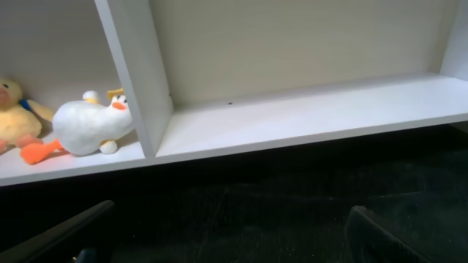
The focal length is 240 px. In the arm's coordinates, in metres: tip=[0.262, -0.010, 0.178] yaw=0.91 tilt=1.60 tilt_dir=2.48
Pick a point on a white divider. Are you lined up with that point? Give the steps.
White divider: at (135, 80)
Going straight down, the gripper lands: below the image
Gap right in the image ≈ -0.121 m
Gap up in the image ≈ 0.209 m
Image right, in the arm's axes = (cos(yaw), sin(yaw)) = (cos(0.91), sin(0.91)) = (0.614, 0.790)
Image up, in the arm's axes = (-sin(yaw), cos(yaw)) = (-0.790, 0.614)
Move = gap right · image right + gap up · image up = -0.121 · (0.614, 0.790) + 0.209 · (-0.790, 0.614) = (-0.239, 0.033) m
New position = tip + move = (0.262, -0.010) + (-0.239, 0.033) = (0.023, 0.023) m
Length of the move = √((-0.239)² + 0.033²) = 0.241 m
Lined up (within 0.02 m)? 0.241 ≥ 0.02, so no
